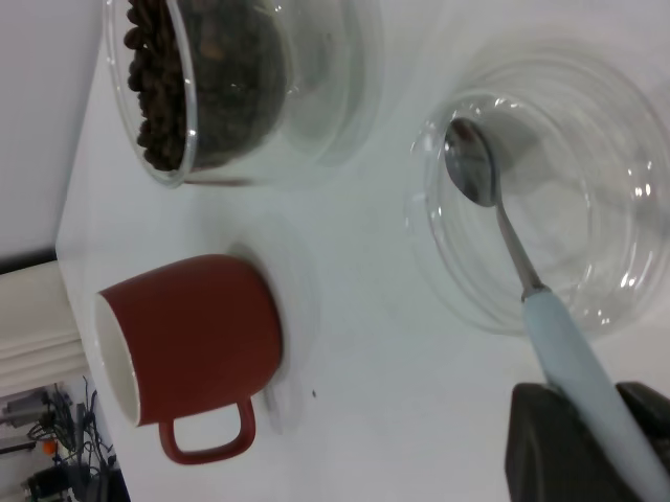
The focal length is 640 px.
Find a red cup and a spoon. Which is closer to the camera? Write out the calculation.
Red cup: at (190, 329), depth: about 34.2 cm
Spoon: at (568, 361), depth: about 12.0 cm
Comparison: 12.0 < 34.2
Answer: spoon
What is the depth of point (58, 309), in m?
0.96
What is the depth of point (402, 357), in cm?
28.0
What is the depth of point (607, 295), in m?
0.19
